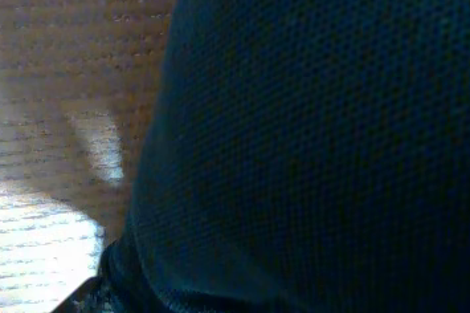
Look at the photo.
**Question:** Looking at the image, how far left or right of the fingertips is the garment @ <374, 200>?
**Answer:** Roughly 0.027 m right for the garment @ <374, 200>.

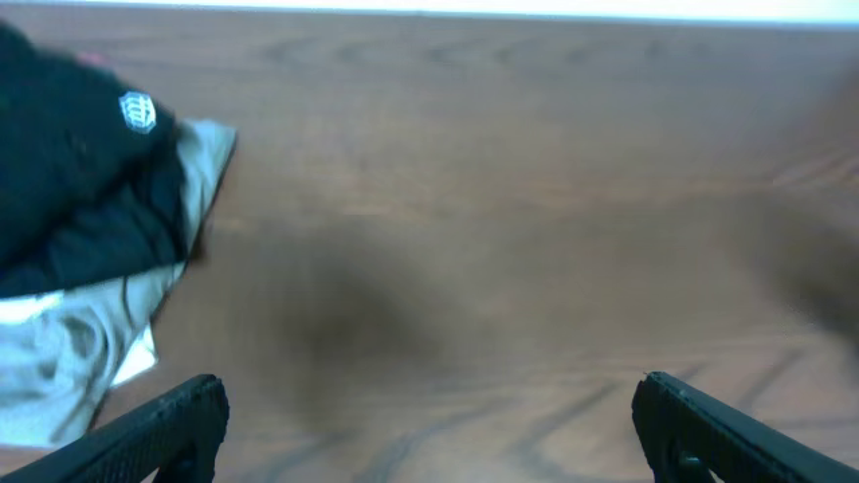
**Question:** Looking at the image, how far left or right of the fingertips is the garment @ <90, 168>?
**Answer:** Roughly 0.212 m left for the garment @ <90, 168>.

